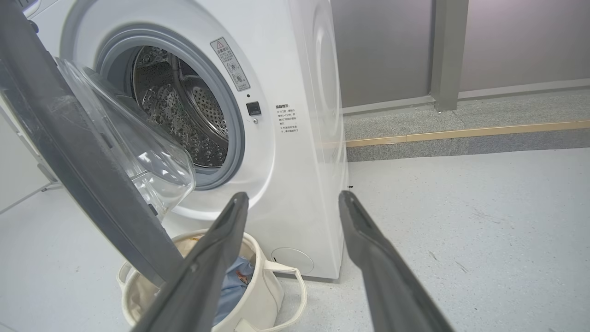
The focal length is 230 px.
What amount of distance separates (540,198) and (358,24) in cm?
103.2

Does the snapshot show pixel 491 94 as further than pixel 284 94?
Yes

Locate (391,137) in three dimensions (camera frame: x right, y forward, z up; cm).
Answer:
(45.4, 104.6, 12.7)

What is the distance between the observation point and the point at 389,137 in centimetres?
104.9

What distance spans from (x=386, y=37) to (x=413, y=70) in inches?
8.87

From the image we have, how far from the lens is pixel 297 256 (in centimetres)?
57.8

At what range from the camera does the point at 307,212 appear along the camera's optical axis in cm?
49.2

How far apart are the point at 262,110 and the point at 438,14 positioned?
3.631 feet

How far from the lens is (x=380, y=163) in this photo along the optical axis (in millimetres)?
1085

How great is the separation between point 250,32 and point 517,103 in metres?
1.341

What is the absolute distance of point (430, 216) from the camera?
0.746 m

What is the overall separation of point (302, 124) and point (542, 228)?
2.540 feet

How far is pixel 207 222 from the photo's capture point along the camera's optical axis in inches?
23.36

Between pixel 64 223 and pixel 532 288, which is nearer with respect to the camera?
pixel 532 288

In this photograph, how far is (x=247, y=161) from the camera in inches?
19.22

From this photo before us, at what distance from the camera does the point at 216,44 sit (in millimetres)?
373

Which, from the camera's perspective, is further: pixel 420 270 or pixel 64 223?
pixel 64 223

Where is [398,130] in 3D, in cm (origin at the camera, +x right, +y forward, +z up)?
(50.3, 108.8, 16.7)

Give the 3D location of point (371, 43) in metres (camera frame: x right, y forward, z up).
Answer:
(0.402, 1.156, 0.626)

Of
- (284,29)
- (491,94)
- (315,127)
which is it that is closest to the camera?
(284,29)

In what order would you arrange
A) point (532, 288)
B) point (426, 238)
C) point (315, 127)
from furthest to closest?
point (426, 238) > point (532, 288) > point (315, 127)

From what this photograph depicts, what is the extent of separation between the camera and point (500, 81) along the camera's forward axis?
109.0cm

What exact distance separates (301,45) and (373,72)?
101.9 centimetres
